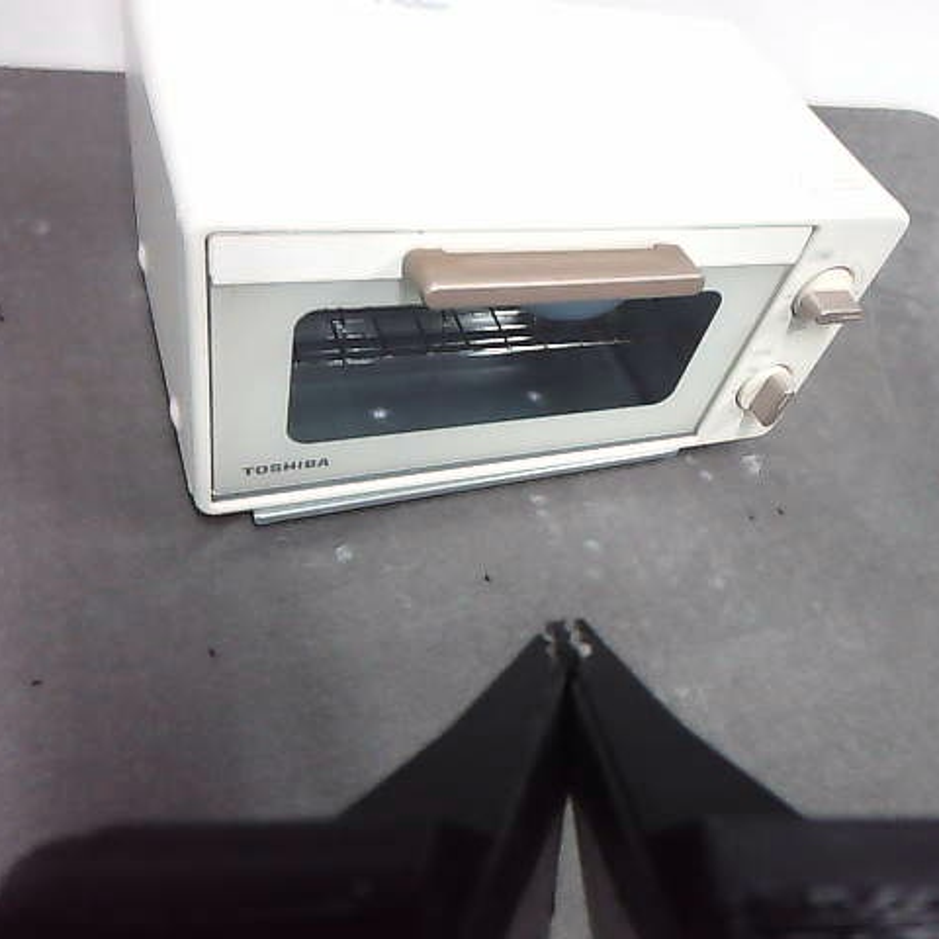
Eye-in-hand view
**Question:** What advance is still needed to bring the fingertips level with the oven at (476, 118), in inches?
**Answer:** Along the gripper's pointing direction, the oven at (476, 118) lies ahead of the fingertips by 13.1 in.

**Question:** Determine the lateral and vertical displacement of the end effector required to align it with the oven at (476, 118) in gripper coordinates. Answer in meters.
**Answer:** To line the gripper up with the oven at (476, 118) in its own frame, it should move 0.042 m left and 0.079 m up.

